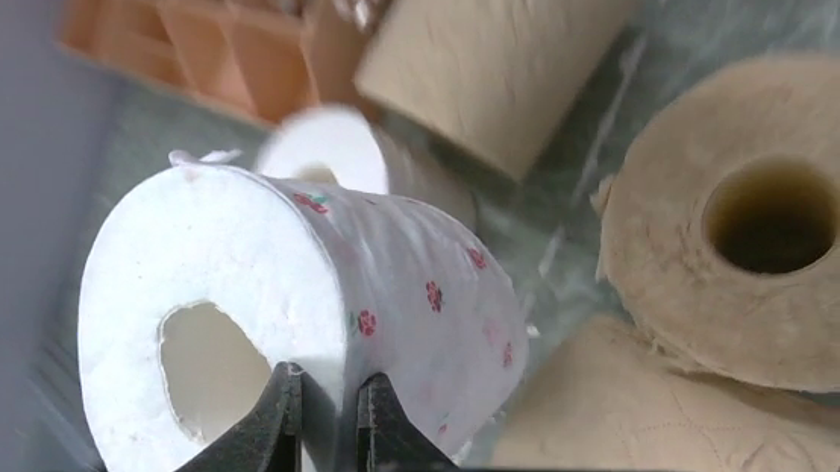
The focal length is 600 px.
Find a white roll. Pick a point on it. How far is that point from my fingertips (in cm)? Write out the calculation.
Where the fingertips would meet: pixel (353, 377), depth ≈ 14.9 cm
White roll: pixel (329, 143), depth ≈ 32.8 cm
Ahead = object depth - fingertip depth = 32.8 - 14.9 = 17.9 cm
Right of the fingertips ≈ -1.7 cm
Down from the fingertips ≈ -10.8 cm
Straight-line distance = √(ahead² + right² + down²) = √(17.9² + (-1.7)² + (-10.8)²) = 21.0 cm
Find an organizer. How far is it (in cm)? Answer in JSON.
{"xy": [275, 64], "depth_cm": 44.7}
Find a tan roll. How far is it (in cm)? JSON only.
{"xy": [492, 40], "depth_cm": 27.9}
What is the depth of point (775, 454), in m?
0.21
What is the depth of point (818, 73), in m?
0.20
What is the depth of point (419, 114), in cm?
29.4
